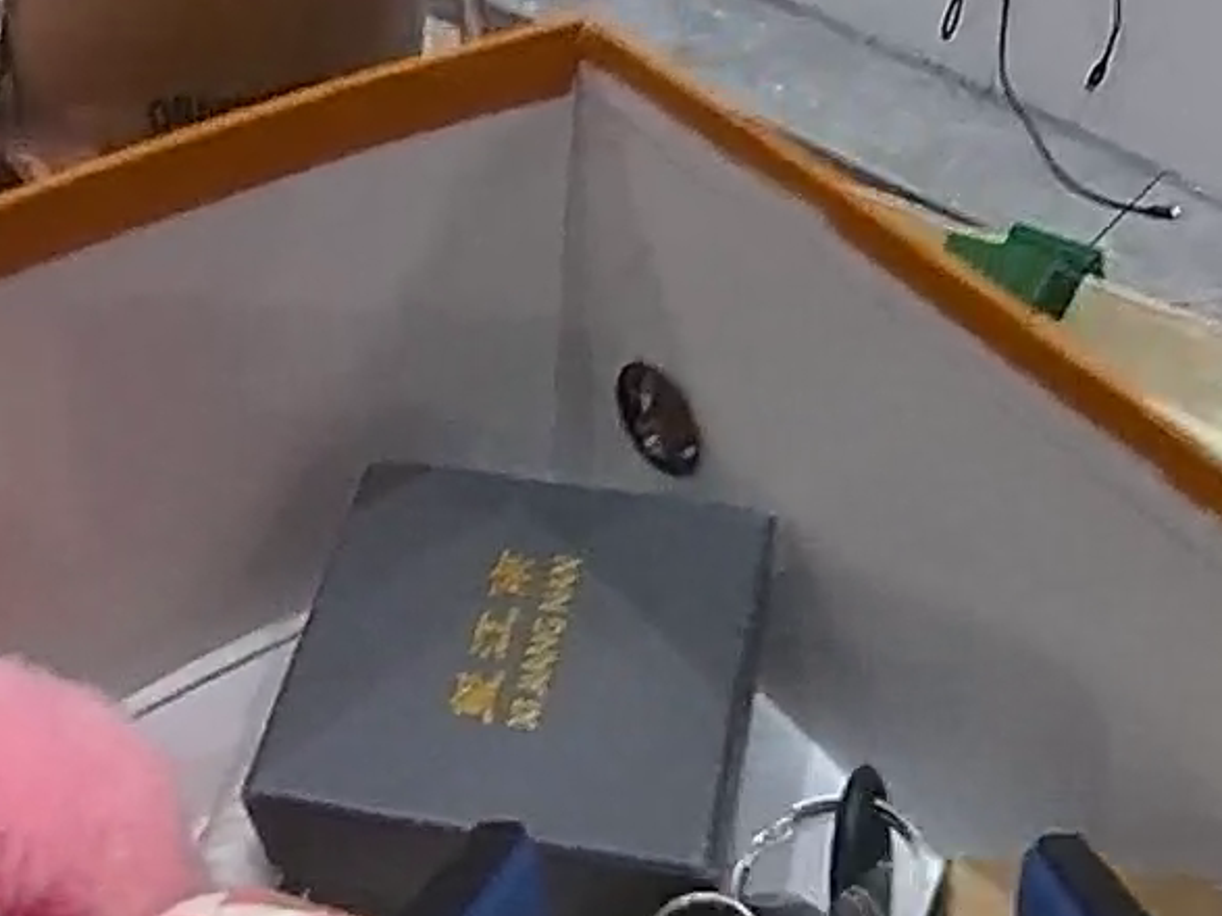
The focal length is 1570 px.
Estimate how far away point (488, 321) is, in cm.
28.6
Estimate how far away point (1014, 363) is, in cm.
21.6
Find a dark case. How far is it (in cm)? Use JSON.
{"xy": [515, 650], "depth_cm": 24.7}
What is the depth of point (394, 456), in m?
0.290
